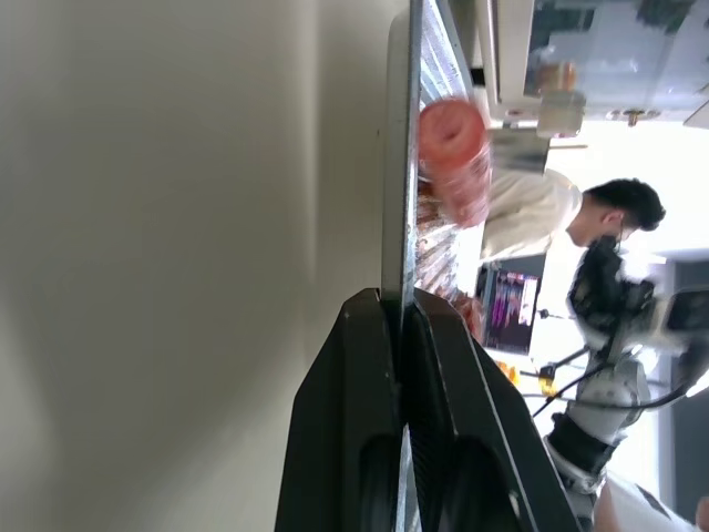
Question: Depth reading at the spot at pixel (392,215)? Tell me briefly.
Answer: Somewhere near 77 mm.

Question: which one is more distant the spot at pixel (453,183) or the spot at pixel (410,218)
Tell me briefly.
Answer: The spot at pixel (453,183) sits farther back.

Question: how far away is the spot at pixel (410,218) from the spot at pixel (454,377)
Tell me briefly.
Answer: Straight line: 28 mm.

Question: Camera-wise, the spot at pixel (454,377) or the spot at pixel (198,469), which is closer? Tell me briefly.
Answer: That would be the spot at pixel (454,377).

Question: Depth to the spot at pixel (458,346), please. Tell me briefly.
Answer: Maybe 70 mm.

